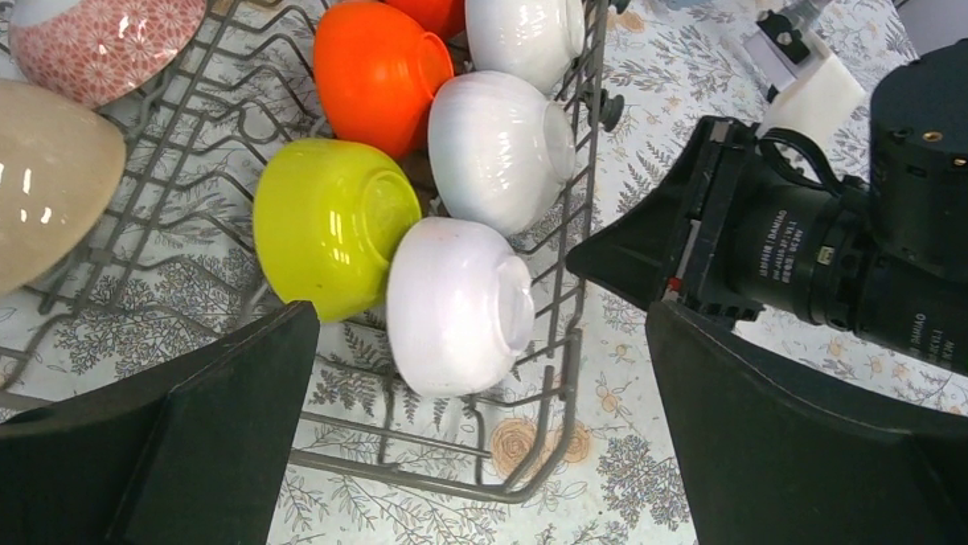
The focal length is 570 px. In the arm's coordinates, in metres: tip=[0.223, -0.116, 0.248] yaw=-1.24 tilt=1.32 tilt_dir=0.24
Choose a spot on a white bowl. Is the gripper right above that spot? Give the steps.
White bowl: pixel (456, 294)
Spot straight below the gripper: (363, 416)
Gap right in the image ≈ 0.031 m
Gap up in the image ≈ 0.052 m
Image right, in the arm's axes = (cos(yaw), sin(yaw)) = (cos(-1.24), sin(-1.24)) = (0.325, -0.946)
Image up, in the arm's axes = (-sin(yaw), cos(yaw)) = (0.946, 0.325)
Move = gap right × image right + gap up × image up = 0.031 × (0.325, -0.946) + 0.052 × (0.946, 0.325) = (0.059, -0.012) m
Target = tip + move = (0.223, -0.116) + (0.059, -0.012) = (0.282, -0.128) m
Length of the move = √(0.059² + (-0.012)²) = 0.060 m
Lined up (within 0.02 m)? 0.060 ≥ 0.02, so no
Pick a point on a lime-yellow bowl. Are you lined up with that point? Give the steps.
Lime-yellow bowl: pixel (336, 208)
Spot straight below the gripper: (363, 416)
Gap right in the image ≈ -0.036 m
Gap up in the image ≈ 0.090 m
Image right, in the arm's axes = (cos(yaw), sin(yaw)) = (cos(-1.24), sin(-1.24)) = (0.325, -0.946)
Image up, in the arm's axes = (-sin(yaw), cos(yaw)) = (0.946, 0.325)
Move = gap right × image right + gap up × image up = -0.036 × (0.325, -0.946) + 0.090 × (0.946, 0.325) = (0.073, 0.063) m
Target = tip + move = (0.223, -0.116) + (0.073, 0.063) = (0.296, -0.053) m
Length of the move = √(0.073² + 0.063²) = 0.096 m
Lined up (within 0.02 m)? 0.096 ≥ 0.02, so no
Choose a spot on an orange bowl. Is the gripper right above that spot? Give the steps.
Orange bowl: pixel (384, 61)
Spot straight below the gripper: (363, 416)
Gap right in the image ≈ -0.020 m (as if seen from straight overhead; perspective puts the point's pixel right of the landing spot)
Gap up in the image ≈ 0.197 m
Image right, in the arm's axes = (cos(yaw), sin(yaw)) = (cos(-1.24), sin(-1.24)) = (0.325, -0.946)
Image up, in the arm's axes = (-sin(yaw), cos(yaw)) = (0.946, 0.325)
Move = gap right × image right + gap up × image up = -0.020 × (0.325, -0.946) + 0.197 × (0.946, 0.325) = (0.180, 0.083) m
Target = tip + move = (0.223, -0.116) + (0.180, 0.083) = (0.403, -0.033) m
Length of the move = √(0.180² + 0.083²) = 0.198 m
Lined up (within 0.02 m)? 0.198 ≥ 0.02, so no
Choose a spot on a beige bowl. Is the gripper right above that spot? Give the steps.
Beige bowl: pixel (25, 148)
Spot straight below the gripper: (363, 416)
Gap right in the image ≈ -0.185 m
Gap up in the image ≈ 0.107 m
Image right, in the arm's axes = (cos(yaw), sin(yaw)) = (cos(-1.24), sin(-1.24)) = (0.325, -0.946)
Image up, in the arm's axes = (-sin(yaw), cos(yaw)) = (0.946, 0.325)
Move = gap right × image right + gap up × image up = -0.185 × (0.325, -0.946) + 0.107 × (0.946, 0.325) = (0.041, 0.210) m
Target = tip + move = (0.223, -0.116) + (0.041, 0.210) = (0.264, 0.094) m
Length of the move = √(0.041² + 0.210²) = 0.214 m
Lined up (within 0.02 m)? 0.214 ≥ 0.02, so no
